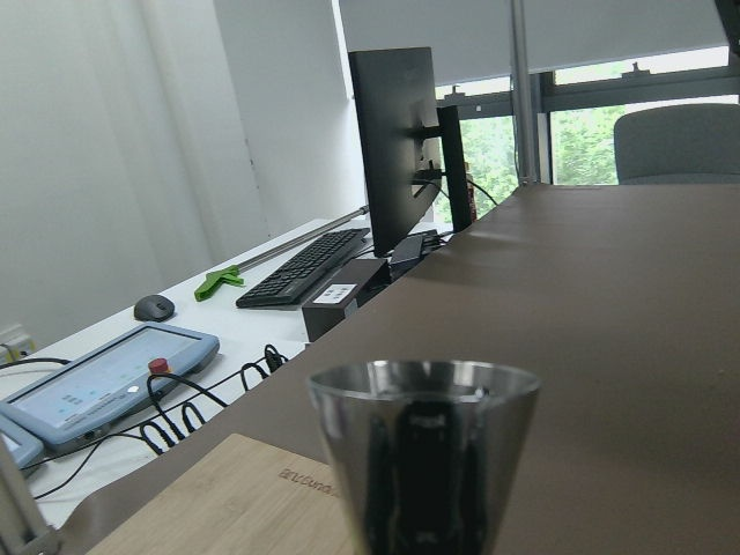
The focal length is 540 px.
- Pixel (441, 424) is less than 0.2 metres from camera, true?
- yes
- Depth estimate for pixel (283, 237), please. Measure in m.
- 1.579 metres
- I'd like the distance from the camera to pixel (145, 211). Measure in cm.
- 260.0 centimetres
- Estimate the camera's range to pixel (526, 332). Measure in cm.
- 64.3 centimetres
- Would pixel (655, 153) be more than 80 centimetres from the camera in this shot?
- yes
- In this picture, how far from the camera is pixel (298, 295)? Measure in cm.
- 109.4 centimetres
